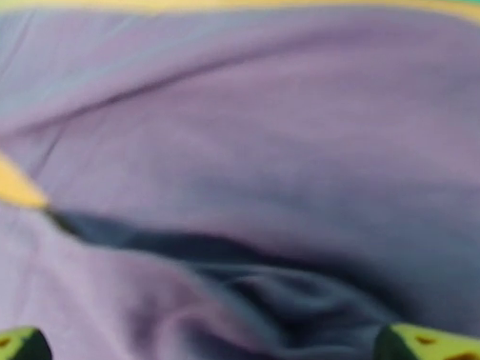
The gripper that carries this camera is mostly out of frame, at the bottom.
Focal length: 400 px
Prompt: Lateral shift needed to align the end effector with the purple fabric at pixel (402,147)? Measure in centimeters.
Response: It comes to 8.3 centimeters to the right.

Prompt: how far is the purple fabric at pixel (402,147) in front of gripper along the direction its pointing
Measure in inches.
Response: 3.6 inches forward.

